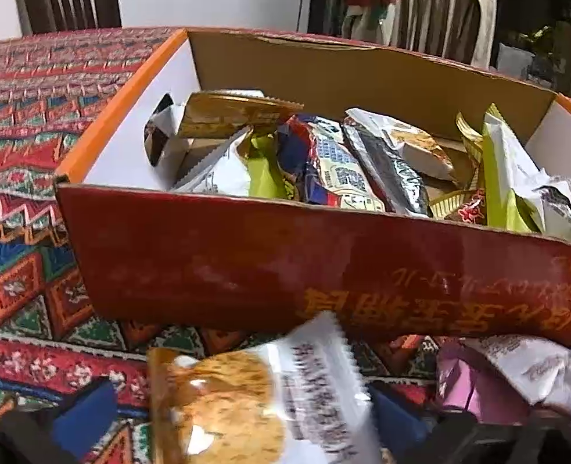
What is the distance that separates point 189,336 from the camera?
6.76 inches

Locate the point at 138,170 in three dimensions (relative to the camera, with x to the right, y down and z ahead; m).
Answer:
(-0.069, -0.030, 0.196)

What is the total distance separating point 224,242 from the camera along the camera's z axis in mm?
141

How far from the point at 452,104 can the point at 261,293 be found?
26.4 cm

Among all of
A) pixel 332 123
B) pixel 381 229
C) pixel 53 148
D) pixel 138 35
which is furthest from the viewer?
pixel 138 35

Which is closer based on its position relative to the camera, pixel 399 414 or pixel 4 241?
pixel 399 414

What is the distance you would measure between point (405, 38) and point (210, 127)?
149.1cm

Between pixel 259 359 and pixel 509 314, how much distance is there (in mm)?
108

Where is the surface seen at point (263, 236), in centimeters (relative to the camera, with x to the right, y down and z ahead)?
(-0.7, 0.1, 13.8)

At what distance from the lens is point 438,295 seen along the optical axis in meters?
0.157

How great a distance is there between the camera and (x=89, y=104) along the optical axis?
0.348 metres

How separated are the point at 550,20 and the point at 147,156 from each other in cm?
403.0

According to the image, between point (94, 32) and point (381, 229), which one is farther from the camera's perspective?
point (94, 32)

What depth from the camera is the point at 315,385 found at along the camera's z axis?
0.130 meters

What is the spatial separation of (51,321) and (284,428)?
0.376 ft

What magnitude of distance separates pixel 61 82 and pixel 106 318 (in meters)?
0.336

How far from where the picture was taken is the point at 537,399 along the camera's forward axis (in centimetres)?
12.1

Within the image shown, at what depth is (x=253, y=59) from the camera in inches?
12.52

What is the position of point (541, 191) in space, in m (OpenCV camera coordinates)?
(0.137, -0.025, 0.203)

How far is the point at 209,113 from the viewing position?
0.212 metres

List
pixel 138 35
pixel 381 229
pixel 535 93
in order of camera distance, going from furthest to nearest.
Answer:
pixel 138 35
pixel 535 93
pixel 381 229

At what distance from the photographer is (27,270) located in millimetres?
190

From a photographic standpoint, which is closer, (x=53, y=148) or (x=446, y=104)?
(x=53, y=148)
